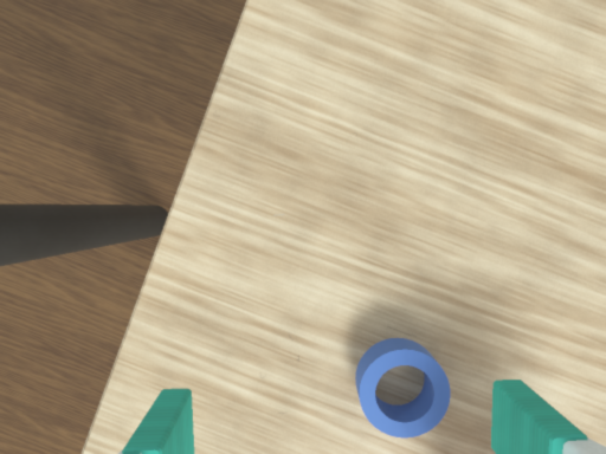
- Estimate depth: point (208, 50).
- 110.7 cm
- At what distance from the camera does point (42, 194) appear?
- 113.9 cm
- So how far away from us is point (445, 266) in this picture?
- 23.1 cm
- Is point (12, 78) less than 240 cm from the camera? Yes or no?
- yes
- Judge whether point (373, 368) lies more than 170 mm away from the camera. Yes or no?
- yes
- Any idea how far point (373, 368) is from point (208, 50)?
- 110.1 cm
